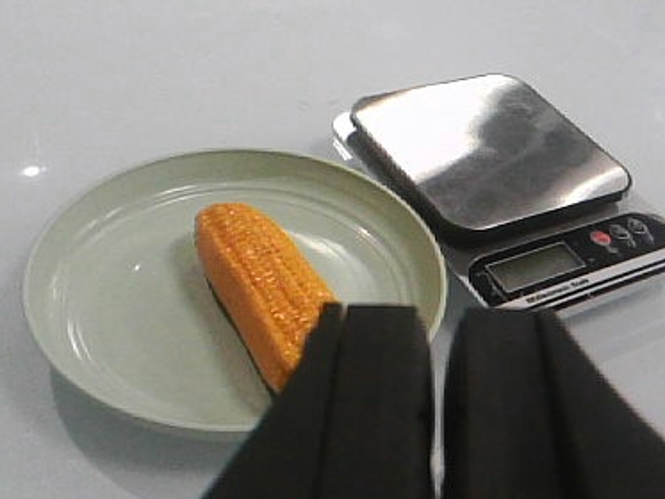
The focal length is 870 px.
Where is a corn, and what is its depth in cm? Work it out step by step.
Pixel: (271, 293)
Edge pixels: (225, 308), (308, 262)
Span in the image = √((308 − 225)² + (308 − 262)²) = 95 px
Physical span ≈ 4.3 cm
Distance from the camera = focal length × physical span / span in the image = 870 × 4.3 / 95 = 39.4 cm
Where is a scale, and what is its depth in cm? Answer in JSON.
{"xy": [537, 220], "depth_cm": 48.9}
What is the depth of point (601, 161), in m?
0.541
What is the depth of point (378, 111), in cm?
54.6
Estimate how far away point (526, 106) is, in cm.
58.1
